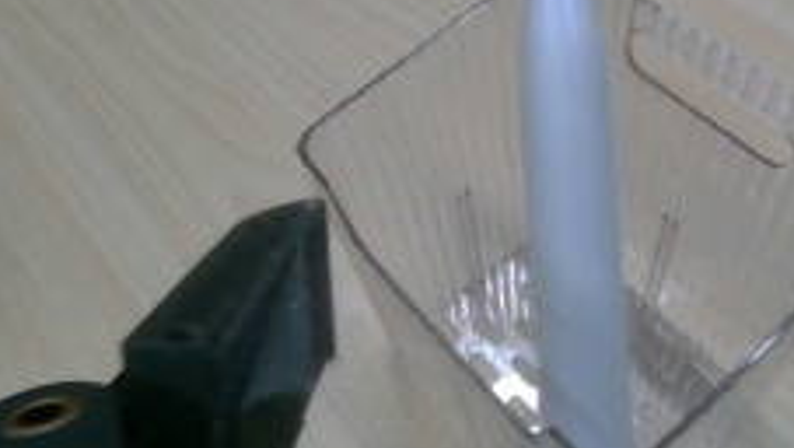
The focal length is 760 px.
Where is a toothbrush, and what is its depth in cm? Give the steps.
Location: (571, 180)
Endpoints: (521, 126), (608, 120)
Size in pixels = sqrt((608 - 521)^2 + (126 - 120)^2) = 87 px
Actual size ≈ 2.2 cm
Distance = focal length * actual size / size in pixels = 760 * 2.2 / 87 = 19.2 cm
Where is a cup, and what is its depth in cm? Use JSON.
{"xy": [746, 152], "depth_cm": 18.9}
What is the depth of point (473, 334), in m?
0.27
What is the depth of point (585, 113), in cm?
19.0
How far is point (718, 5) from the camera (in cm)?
36.7
